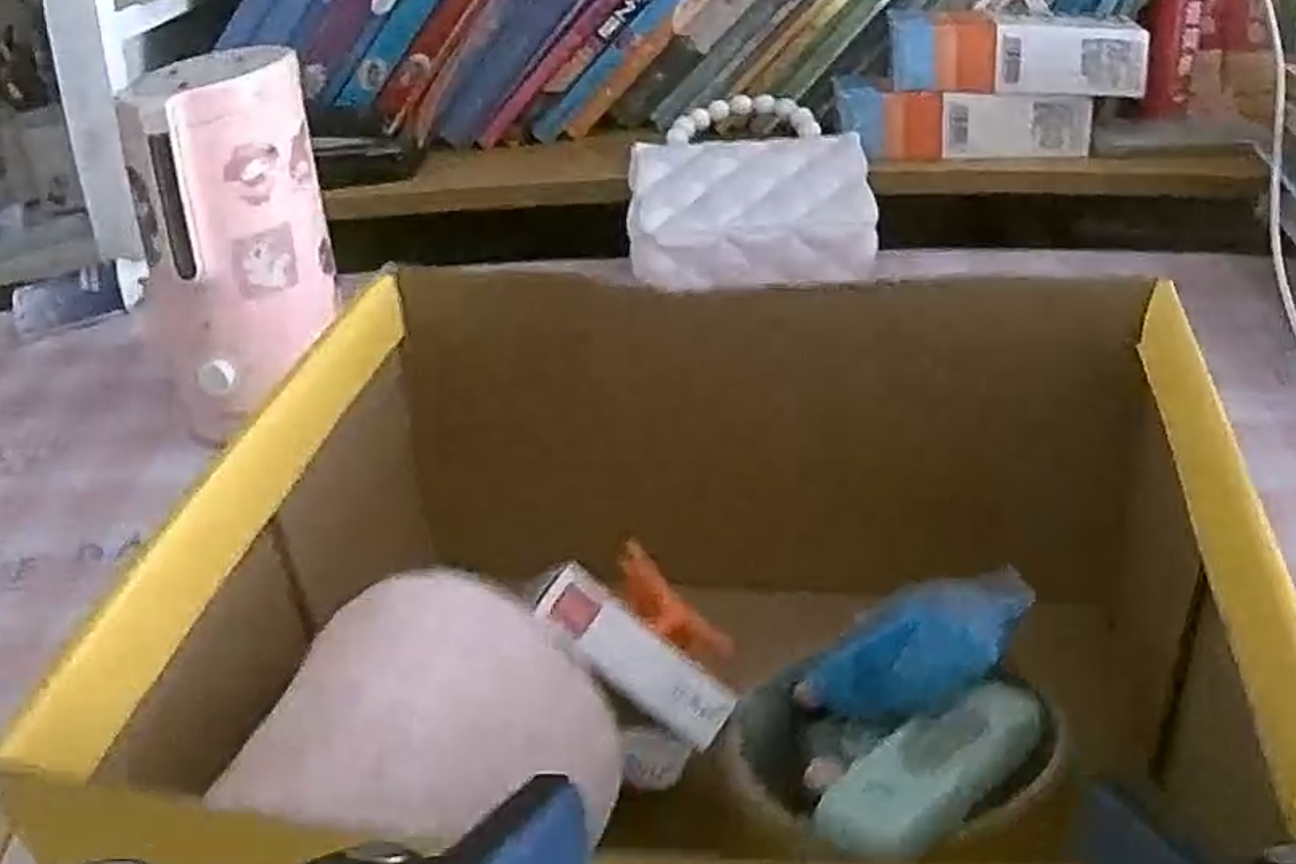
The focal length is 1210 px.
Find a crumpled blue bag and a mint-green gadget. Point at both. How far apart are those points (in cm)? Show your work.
Crumpled blue bag: at (916, 644), depth ≈ 28.2 cm
Mint-green gadget: at (932, 773), depth ≈ 26.8 cm
Offset across the image ≈ 2.8 cm
Depth offset = 28.2 - 26.8 = 1.4 cm
Total distance = sqrt(offset across the image^2 + depth offset^2) = sqrt(2.8^2 + 1.4^2) = 3.1 cm
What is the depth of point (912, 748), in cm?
27.5
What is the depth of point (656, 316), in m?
0.35
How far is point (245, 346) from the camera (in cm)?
47.0
